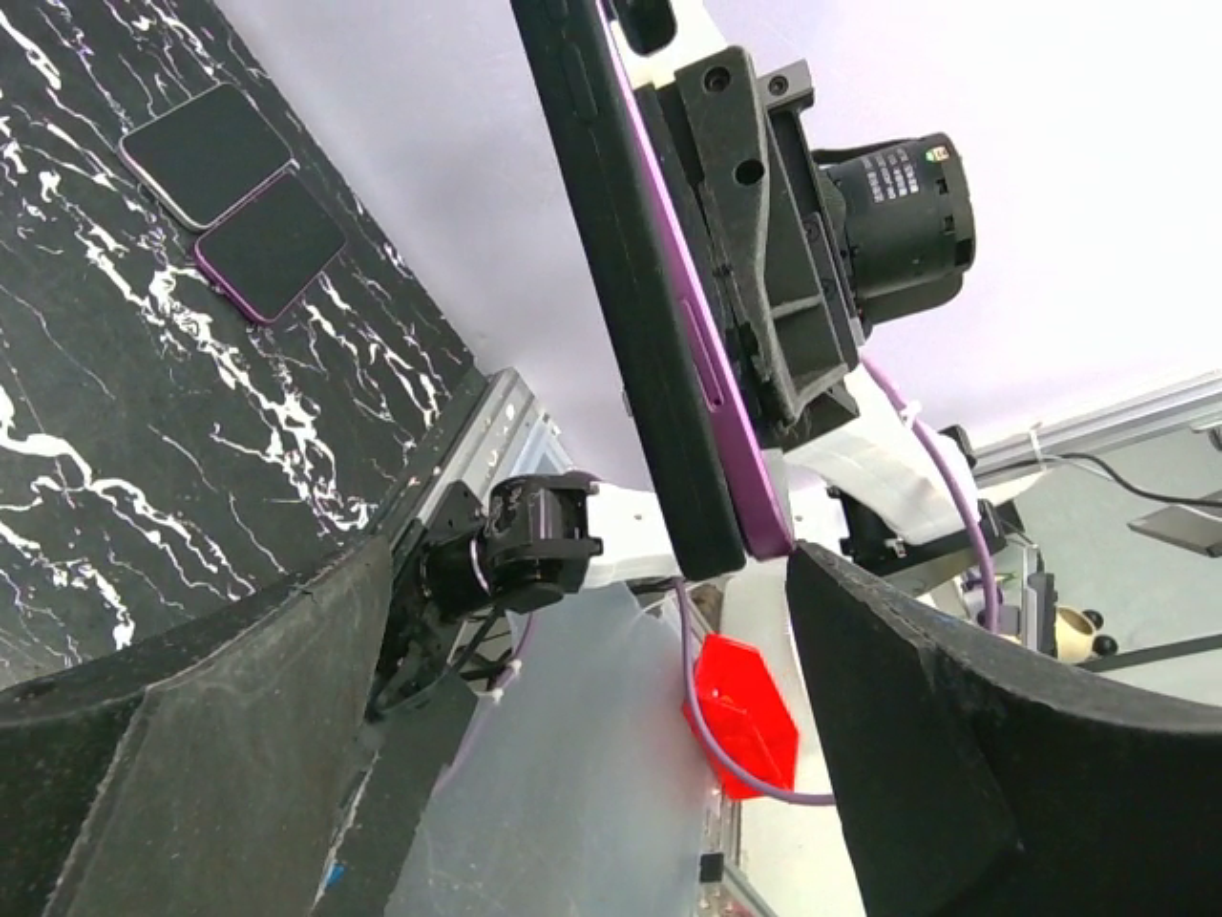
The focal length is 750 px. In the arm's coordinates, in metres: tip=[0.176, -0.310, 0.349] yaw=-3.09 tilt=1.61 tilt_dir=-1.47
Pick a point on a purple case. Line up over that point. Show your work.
Purple case: at (766, 524)
Spot straight below the gripper: (587, 555)
Gap right in the picture ≈ 0.002 m
Gap up in the picture ≈ -0.007 m (as if seen from straight overhead; perspective puts the point's pixel above the landing spot)
Picture right, in the arm's axes = (cos(yaw), sin(yaw)) = (cos(-3.09), sin(-3.09)) = (-0.999, -0.052)
Picture up, in the arm's axes = (-sin(yaw), cos(yaw)) = (0.052, -0.999)
Move = gap right × picture right + gap up × picture up = 0.002 × (-0.999, -0.052) + (-0.007) × (0.052, -0.999) = (-0.002, 0.007) m
New position = tip + move = (0.176, -0.310) + (-0.002, 0.007) = (0.174, -0.303) m
Length of the move = √((-0.002)² + 0.007²) = 0.007 m
Lined up to begin with (within 0.02 m)? 0.007 < 0.02, so yes
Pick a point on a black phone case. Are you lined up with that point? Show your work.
Black phone case: at (562, 29)
Spot straight below the gripper: (587, 555)
Gap right in the picture ≈ -0.073 m
Gap up in the picture ≈ 0.032 m
Picture right, in the arm's axes = (cos(yaw), sin(yaw)) = (cos(-3.09), sin(-3.09)) = (-0.999, -0.052)
Picture up, in the arm's axes = (-sin(yaw), cos(yaw)) = (0.052, -0.999)
Move = gap right × picture right + gap up × picture up = -0.073 × (-0.999, -0.052) + 0.032 × (0.052, -0.999) = (0.075, -0.028) m
New position = tip + move = (0.176, -0.310) + (0.075, -0.028) = (0.251, -0.338) m
Length of the move = √(0.075² + (-0.028)²) = 0.080 m
Lined up (within 0.02 m)? 0.080 ≥ 0.02, so no
